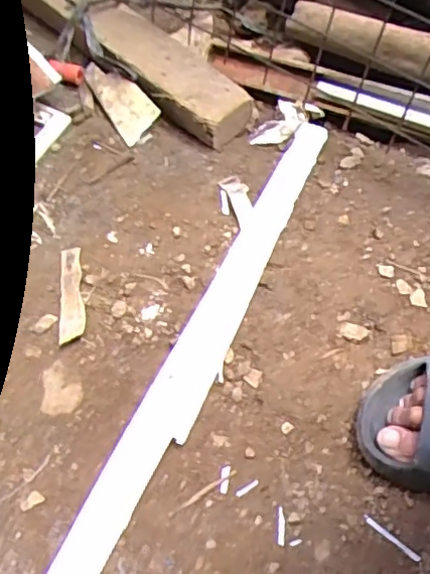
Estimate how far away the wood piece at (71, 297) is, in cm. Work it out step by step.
Edges: (72, 248), (71, 341)
Physical size ≈ 9.3 cm
Size in the image = √((72 - 71)² + (341 - 248)²) = 93 px
Focal length ≈ 610 px
Distance from the camera = focal length × physical size / size in the image = 610 × 9.3 / 93 = 61.0 cm
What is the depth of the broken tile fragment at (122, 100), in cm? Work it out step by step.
Edges: (87, 65), (147, 131)
Physical size ≈ 10.6 cm
Size in the image = √((147 - 87)² + (131 - 65)²) = 89 px
Distance from the camera = focal length × physical size / size in the image = 610 × 10.6 / 89 = 72.7 cm
